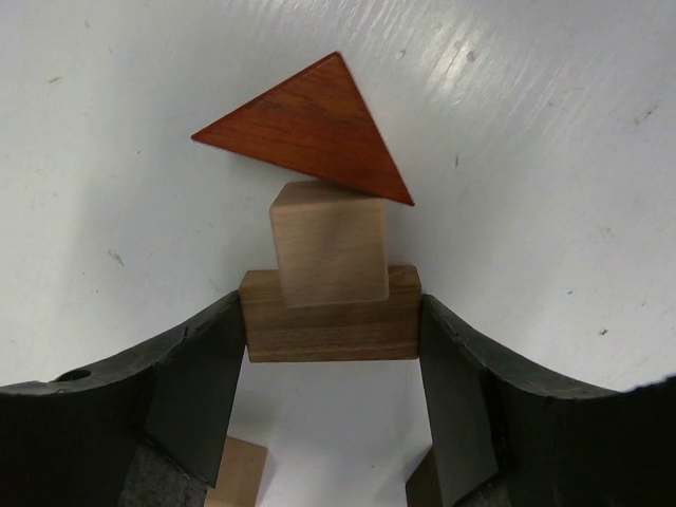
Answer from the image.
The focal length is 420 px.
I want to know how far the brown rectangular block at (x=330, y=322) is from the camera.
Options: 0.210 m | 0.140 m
0.140 m
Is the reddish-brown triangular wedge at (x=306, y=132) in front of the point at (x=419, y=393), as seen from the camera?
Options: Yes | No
Yes
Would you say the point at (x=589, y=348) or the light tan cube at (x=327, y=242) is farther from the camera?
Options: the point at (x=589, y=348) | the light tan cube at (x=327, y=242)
the point at (x=589, y=348)
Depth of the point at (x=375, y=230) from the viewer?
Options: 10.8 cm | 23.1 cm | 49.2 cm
10.8 cm
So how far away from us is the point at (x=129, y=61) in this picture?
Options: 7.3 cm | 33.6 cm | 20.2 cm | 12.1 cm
12.1 cm
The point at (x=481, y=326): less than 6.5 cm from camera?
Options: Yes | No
No
